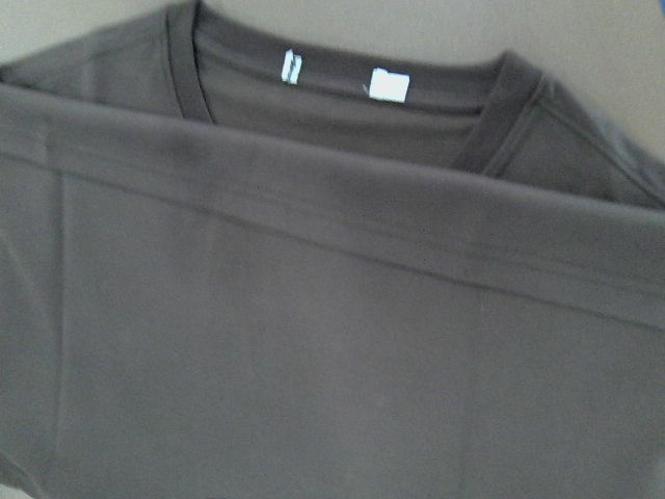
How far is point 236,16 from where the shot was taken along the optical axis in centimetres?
26.6

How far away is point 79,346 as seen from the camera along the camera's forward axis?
12.96 inches

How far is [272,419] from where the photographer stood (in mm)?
301

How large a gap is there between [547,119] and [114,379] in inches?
12.19

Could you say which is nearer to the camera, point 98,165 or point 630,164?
point 630,164

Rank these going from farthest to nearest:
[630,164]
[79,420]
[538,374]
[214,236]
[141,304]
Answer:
1. [79,420]
2. [141,304]
3. [214,236]
4. [538,374]
5. [630,164]

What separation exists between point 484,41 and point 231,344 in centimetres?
22.2

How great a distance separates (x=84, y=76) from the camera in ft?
0.97

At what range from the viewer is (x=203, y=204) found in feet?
0.95

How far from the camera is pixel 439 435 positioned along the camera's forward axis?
0.905 ft

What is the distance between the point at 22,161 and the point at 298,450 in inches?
10.24

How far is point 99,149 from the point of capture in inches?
11.83

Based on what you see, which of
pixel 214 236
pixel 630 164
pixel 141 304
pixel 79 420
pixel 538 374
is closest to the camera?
pixel 630 164

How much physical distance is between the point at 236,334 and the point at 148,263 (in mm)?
72

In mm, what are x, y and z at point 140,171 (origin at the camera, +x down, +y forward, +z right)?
(-47, 296, -119)

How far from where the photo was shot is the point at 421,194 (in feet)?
0.84

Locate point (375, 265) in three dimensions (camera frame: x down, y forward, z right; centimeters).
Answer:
(1.0, 26.9, 2.3)

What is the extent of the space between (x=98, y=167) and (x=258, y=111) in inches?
4.47

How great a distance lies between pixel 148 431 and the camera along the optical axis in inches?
12.86

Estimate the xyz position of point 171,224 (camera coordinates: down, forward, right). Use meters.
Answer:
(-0.015, 0.296, -0.100)

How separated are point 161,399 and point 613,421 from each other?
27.0 centimetres

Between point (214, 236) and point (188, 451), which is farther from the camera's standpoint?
point (188, 451)
